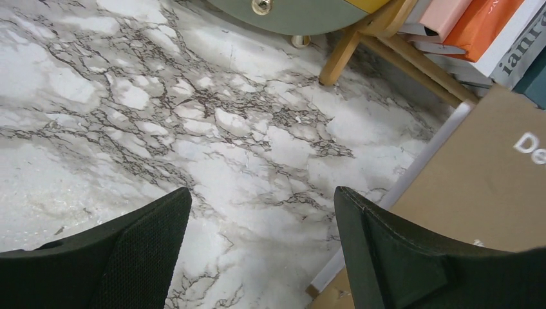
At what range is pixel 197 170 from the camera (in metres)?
0.251

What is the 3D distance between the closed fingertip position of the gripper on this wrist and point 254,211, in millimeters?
124

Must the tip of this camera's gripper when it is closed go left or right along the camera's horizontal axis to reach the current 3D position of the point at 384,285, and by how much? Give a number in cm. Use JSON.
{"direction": "right", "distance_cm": 4.1}

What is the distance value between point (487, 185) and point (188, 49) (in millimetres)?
283

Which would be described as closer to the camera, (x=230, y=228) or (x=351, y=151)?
(x=230, y=228)

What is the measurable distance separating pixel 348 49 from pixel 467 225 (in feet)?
0.749

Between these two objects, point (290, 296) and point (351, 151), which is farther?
point (351, 151)

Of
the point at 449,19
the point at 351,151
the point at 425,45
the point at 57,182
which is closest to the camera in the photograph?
the point at 57,182

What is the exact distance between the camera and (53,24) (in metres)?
0.224

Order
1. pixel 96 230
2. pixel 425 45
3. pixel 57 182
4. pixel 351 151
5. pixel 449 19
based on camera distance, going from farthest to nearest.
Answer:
pixel 351 151 → pixel 425 45 → pixel 449 19 → pixel 57 182 → pixel 96 230

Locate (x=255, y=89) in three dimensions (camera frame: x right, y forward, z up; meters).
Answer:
(-0.022, 0.307, 0.075)

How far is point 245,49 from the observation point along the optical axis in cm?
31.5

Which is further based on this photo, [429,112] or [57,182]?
[429,112]

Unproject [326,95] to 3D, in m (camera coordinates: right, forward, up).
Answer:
(0.065, 0.361, 0.081)

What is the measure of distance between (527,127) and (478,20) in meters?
0.117

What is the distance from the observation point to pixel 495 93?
0.201 metres

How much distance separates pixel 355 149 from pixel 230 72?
18.2cm

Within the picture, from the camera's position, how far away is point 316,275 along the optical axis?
0.926ft

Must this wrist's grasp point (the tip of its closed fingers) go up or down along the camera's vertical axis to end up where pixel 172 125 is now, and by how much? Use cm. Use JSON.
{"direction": "up", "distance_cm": 4.8}

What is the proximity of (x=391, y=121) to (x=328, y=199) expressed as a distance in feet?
0.606

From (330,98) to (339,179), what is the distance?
0.108 m

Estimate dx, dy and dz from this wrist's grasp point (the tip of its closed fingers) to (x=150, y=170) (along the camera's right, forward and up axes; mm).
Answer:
(-96, 82, 8)

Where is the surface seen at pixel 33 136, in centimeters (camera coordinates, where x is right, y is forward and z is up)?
(-17.3, 19.7, 1.6)

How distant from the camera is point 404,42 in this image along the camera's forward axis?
0.313m

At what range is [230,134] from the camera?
277 mm

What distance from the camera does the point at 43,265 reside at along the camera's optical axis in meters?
0.055

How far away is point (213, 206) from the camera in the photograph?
249mm
